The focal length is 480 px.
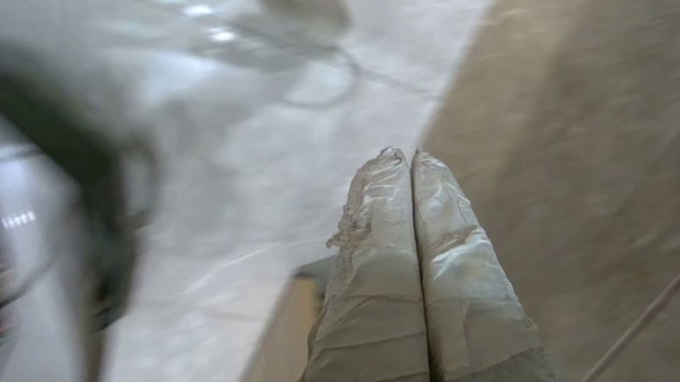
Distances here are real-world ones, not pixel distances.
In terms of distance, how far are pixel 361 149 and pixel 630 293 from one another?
50.4cm

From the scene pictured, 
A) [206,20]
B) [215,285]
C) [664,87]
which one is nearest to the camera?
[664,87]

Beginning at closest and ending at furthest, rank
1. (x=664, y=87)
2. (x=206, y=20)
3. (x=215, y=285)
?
(x=664, y=87) < (x=206, y=20) < (x=215, y=285)

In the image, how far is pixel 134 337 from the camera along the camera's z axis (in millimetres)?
1058

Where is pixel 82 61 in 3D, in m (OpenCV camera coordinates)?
(-0.354, -0.178, 0.673)

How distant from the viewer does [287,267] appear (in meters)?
1.007

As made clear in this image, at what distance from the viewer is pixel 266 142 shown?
797 millimetres

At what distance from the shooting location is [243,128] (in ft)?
2.537

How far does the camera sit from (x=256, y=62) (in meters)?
0.705

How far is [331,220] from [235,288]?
0.272 m

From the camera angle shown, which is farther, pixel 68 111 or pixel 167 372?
pixel 167 372

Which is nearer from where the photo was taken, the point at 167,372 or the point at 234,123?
the point at 234,123

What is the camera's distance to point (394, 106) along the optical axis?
2.543 ft

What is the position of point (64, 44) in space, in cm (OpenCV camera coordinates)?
(-37.0, -19.6, 65.9)

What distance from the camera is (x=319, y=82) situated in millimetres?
741

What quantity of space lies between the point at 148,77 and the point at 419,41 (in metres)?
0.400

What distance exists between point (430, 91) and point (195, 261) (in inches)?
22.24

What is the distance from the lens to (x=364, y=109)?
2.538 feet

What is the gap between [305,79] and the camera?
28.86 inches

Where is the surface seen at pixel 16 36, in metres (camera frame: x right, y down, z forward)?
(-0.424, -0.203, 0.646)

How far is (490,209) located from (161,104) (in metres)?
0.500

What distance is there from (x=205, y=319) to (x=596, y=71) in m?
0.894

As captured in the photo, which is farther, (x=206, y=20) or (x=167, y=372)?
(x=167, y=372)
